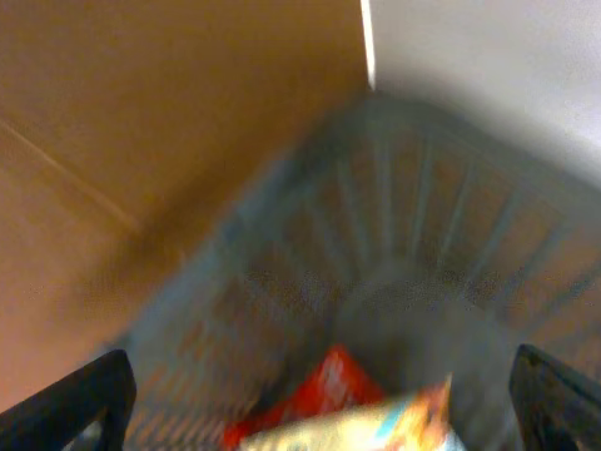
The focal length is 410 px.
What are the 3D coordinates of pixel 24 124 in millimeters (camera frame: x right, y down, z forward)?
(-224, -82, 342)

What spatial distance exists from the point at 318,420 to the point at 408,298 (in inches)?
6.91

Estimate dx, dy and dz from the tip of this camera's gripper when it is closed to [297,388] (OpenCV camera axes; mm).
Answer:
(-8, 156, 377)

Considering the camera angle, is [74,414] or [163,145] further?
[163,145]

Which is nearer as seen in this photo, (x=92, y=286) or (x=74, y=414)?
(x=74, y=414)

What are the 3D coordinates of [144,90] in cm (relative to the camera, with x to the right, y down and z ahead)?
(-15.1, -13.1, 40.4)

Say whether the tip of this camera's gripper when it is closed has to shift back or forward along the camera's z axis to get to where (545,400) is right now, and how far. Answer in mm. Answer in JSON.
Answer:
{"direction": "back", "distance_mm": 17}

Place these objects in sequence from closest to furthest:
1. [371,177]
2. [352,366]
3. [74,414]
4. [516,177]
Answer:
[74,414] → [516,177] → [352,366] → [371,177]

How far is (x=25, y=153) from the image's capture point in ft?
1.16

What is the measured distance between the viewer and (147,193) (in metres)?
0.46

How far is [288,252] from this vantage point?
19.32 inches

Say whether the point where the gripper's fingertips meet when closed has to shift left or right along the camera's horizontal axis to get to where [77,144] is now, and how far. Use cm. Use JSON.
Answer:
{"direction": "left", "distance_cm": 20.7}

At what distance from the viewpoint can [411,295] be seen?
496 millimetres

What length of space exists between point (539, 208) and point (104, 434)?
471 mm

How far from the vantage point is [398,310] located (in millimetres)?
491

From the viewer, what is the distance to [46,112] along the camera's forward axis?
1.148 ft

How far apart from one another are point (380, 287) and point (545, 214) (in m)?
0.21

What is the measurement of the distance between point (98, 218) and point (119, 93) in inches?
5.09

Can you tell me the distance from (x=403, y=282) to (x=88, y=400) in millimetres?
460

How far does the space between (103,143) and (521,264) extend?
0.48 m

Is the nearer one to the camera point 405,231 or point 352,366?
point 352,366

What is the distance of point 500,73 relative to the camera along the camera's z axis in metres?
0.50

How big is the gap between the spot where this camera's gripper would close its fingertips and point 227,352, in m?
0.39

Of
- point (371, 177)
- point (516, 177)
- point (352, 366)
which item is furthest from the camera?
point (371, 177)

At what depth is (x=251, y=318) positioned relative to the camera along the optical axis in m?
0.47

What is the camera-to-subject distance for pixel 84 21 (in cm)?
34.0

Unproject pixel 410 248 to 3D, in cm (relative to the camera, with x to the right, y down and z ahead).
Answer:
(14.4, 3.0, 52.6)
